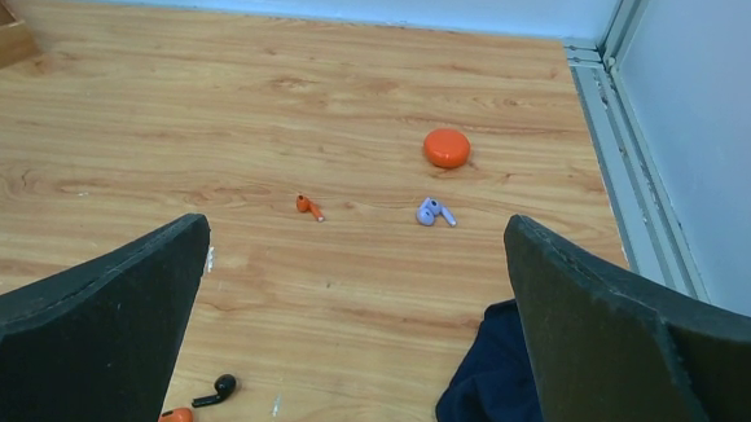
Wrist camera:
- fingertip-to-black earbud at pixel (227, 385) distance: 274 mm
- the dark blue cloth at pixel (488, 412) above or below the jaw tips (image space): below
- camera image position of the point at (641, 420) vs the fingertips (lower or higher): lower
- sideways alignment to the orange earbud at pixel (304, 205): left by 62 mm
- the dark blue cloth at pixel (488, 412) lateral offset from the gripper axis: right by 76 mm
